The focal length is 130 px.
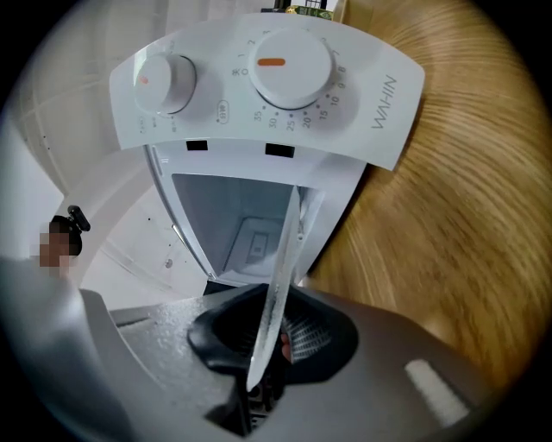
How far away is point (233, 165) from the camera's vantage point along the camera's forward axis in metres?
0.107

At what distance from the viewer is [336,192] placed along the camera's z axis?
0.366 feet

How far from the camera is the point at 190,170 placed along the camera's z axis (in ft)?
0.373

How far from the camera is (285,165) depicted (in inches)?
4.00

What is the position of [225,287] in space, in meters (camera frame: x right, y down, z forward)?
(-0.127, 0.170, 0.289)

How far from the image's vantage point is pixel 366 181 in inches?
4.52

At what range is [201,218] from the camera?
0.199 metres

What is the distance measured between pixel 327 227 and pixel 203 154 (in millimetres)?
146

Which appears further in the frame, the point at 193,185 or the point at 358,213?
the point at 193,185

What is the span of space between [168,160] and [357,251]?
0.217 meters

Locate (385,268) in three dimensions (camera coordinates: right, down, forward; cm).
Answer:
(8.3, 3.8, 7.9)

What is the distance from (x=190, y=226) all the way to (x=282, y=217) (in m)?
0.329

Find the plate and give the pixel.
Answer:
(278,285)

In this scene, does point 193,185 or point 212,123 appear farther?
point 193,185

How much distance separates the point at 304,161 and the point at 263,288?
4.14 inches

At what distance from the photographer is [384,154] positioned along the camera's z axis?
6.3 cm

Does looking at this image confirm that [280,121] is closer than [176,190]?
Yes

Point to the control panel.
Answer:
(266, 78)

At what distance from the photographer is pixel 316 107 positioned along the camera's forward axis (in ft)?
0.170
